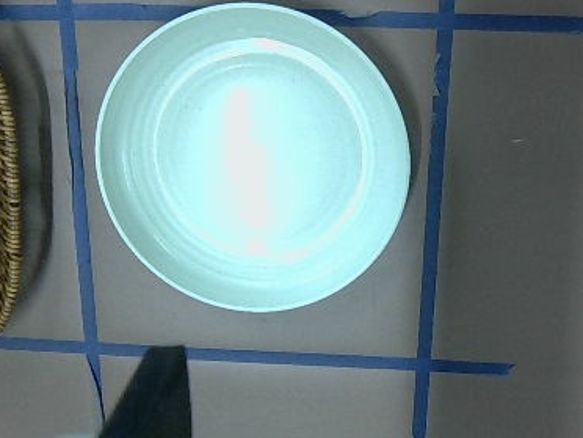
The camera is separated from the spot at (143,35) by 46.6 cm.
The distance between the lens and the spot at (119,94) is 45.9 cm.
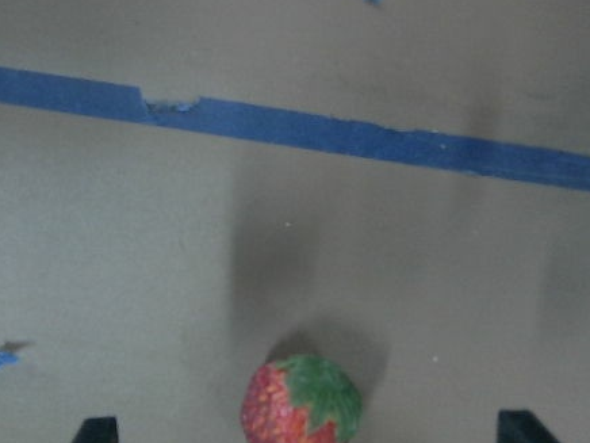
The camera is separated from the spot at (110,272) by 18.2 cm.
The distance between the lens and the spot at (295,415) is 16.8 cm.
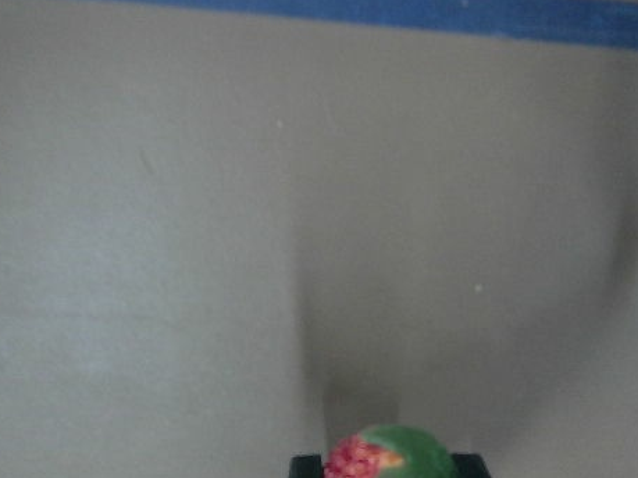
The camera is separated from the spot at (551,299) by 15.5 cm.
The distance between the lens and the spot at (113,63) is 14.1 cm.
